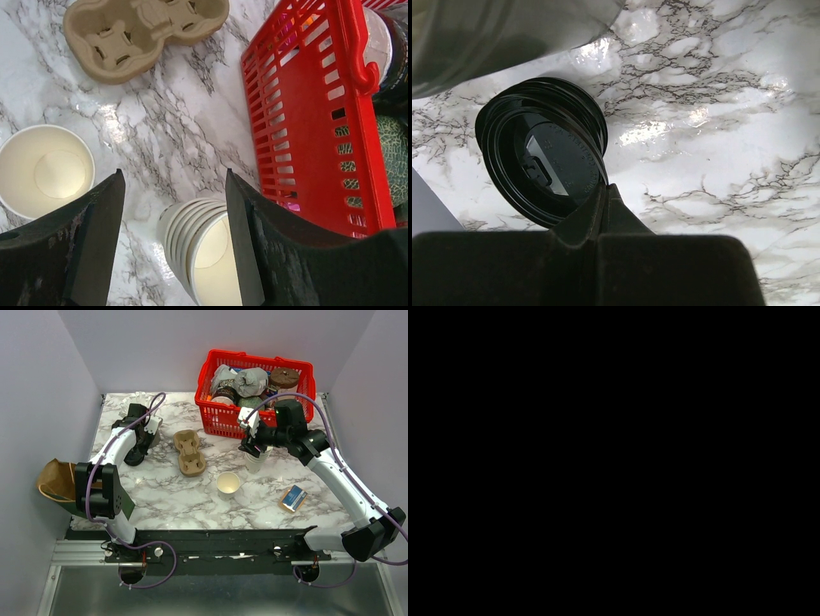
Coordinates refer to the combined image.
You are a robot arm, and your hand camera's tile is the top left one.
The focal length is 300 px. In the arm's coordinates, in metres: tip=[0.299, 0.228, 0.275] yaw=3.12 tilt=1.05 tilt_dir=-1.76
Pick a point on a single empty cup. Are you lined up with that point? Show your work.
Single empty cup: pixel (43, 171)
Going straight down, the gripper lands at: (127, 186)
Offset right in the image ≈ -0.104 m
Offset up in the image ≈ 0.020 m
Image right, in the arm's axes = (cos(yaw), sin(yaw)) = (cos(3.12), sin(3.12)) = (-1.000, 0.022)
Image up, in the arm's axes = (-sin(yaw), cos(yaw)) = (-0.022, -1.000)
Move = offset right * image right + offset up * image up = -0.104 * (-1.000, 0.022) + 0.020 * (-0.022, -1.000) = (0.104, -0.022) m
Goal = tip + move = (0.299, 0.228) + (0.104, -0.022) = (0.403, 0.206) m
Length of the move = sqrt(0.104^2 + (-0.022)^2) = 0.106 m
Lined up (within 0.02 m)? 0.106 >= 0.02, so no
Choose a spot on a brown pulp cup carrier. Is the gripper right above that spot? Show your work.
Brown pulp cup carrier: pixel (146, 19)
Going straight down, the gripper lands at: (127, 186)
Offset right in the image ≈ 0.014 m
Offset up in the image ≈ 0.202 m
Image right, in the arm's axes = (cos(yaw), sin(yaw)) = (cos(3.12), sin(3.12)) = (-1.000, 0.022)
Image up, in the arm's axes = (-sin(yaw), cos(yaw)) = (-0.022, -1.000)
Move = offset right * image right + offset up * image up = 0.014 * (-1.000, 0.022) + 0.202 * (-0.022, -1.000) = (-0.018, -0.202) m
Goal = tip + move = (0.299, 0.228) + (-0.018, -0.202) = (0.281, 0.026) m
Length of the move = sqrt((-0.018)^2 + (-0.202)^2) = 0.203 m
Lined up (within 0.02 m)? 0.203 >= 0.02, so no
